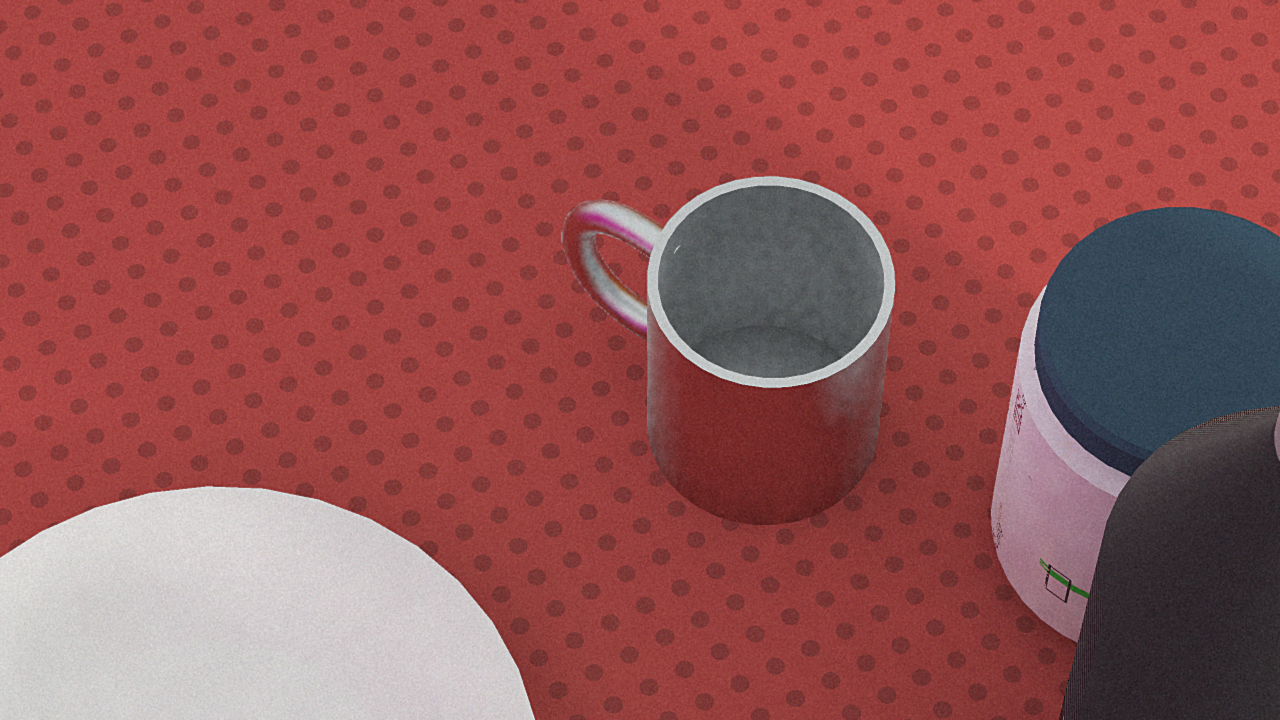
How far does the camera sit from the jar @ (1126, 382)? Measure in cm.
94
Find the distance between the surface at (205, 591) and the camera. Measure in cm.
103
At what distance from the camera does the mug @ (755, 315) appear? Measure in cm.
108
